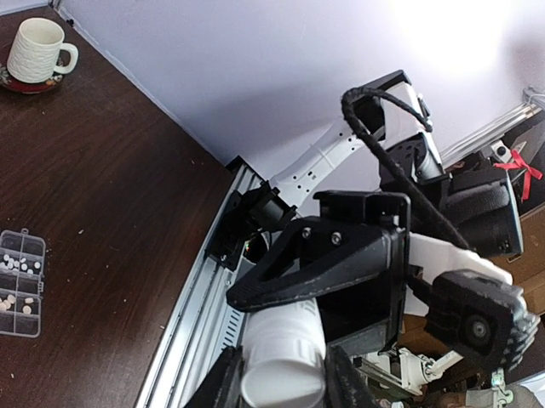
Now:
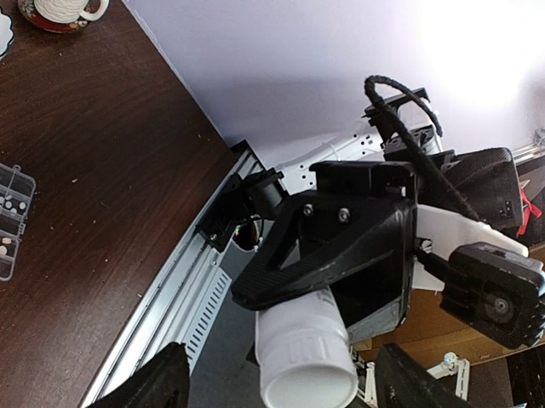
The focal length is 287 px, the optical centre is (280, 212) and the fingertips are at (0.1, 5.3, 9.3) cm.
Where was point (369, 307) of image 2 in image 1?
[355, 325]
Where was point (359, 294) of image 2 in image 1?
[349, 314]
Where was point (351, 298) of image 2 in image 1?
[340, 317]
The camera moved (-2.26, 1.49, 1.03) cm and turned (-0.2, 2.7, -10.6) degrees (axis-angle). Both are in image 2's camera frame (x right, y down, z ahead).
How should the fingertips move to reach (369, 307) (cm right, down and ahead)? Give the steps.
Match in image 1: (355, 325)
Lens distortion: large, but it mostly cancels out here
Corrected for the turn = (355, 325) rotated by (0.2, -2.7, 10.6) degrees = (319, 333)
Disparity in x = 319 - 369 = -50 px
Pixels from centre = 319 - 280 = 39 px
Depth = (focal length * move right - pixels from centre * move ahead) / disparity = (287 * (-2.26) - 39 * 1.03) / (-50) = (-648.62 - 40.17) / (-50) = -688.79 / (-50) = 13.8 cm
Right of the camera ≈ 4.6 cm
Down from the camera ≈ 4.9 cm
From the fingertips = (right, down, depth) - fingertips = (4.6, 4.9, 13.8) - (0.1, 5.3, 9.3) = (4.5, -0.4, 4.5) cm
Between the fingers? no
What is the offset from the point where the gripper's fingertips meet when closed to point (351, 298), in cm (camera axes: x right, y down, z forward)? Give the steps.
Match in image 1: (340, 317)
Lens distortion: small
Corrected for the turn = (340, 317) rotated by (0.2, -2.7, 10.6) degrees = (306, 323)
Disparity in x = 306 - 351 = -45 px
Pixels from centre = 306 - 280 = 26 px
Depth = (focal length * move right - pixels from centre * move ahead) / disparity = (287 * (-2.26) - 26 * 1.03) / (-45) = (-648.62 - 26.78) / (-45) = -675.4 / (-45) = 15.0 cm
Right of the camera ≈ 3.9 cm
Down from the camera ≈ 4.7 cm
From the fingertips = (right, down, depth) - fingertips = (3.9, 4.7, 15.0) - (0.1, 5.3, 9.3) = (3.8, -0.6, 5.7) cm
Between the fingers? no
